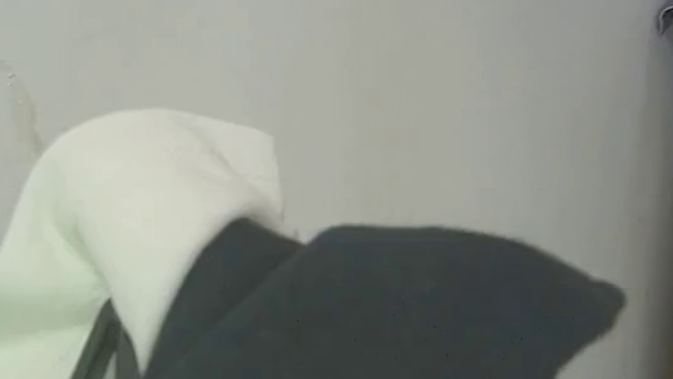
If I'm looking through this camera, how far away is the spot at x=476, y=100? 740 mm
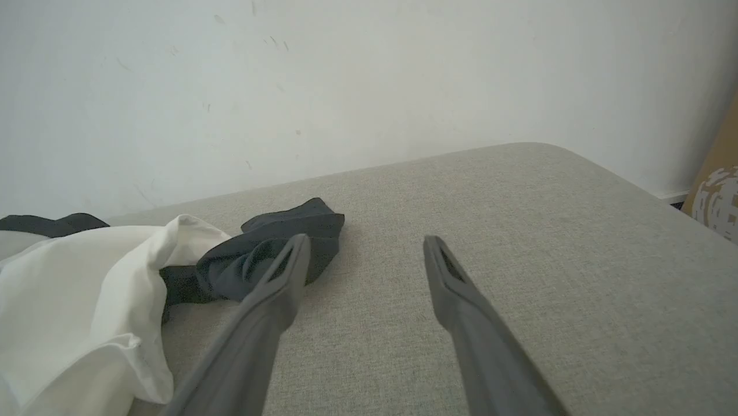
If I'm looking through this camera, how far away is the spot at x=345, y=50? 490 mm
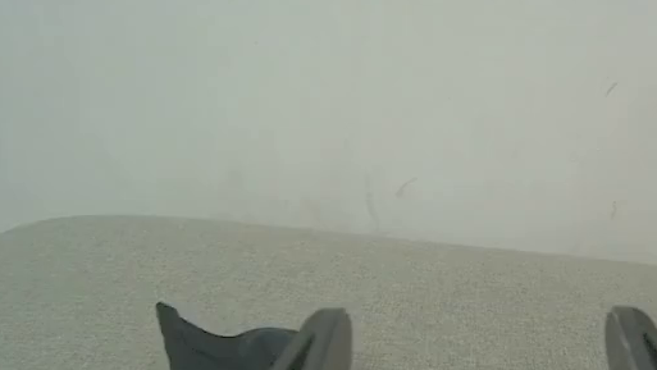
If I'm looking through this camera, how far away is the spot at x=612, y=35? 562 mm
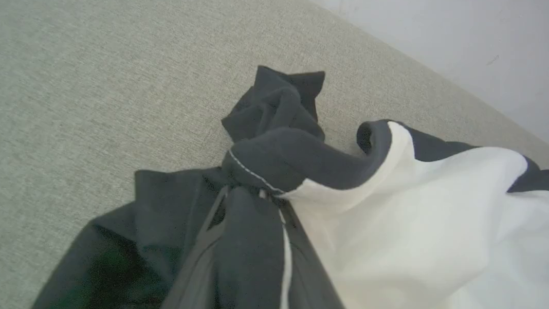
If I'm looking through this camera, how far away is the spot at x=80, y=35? 203 mm
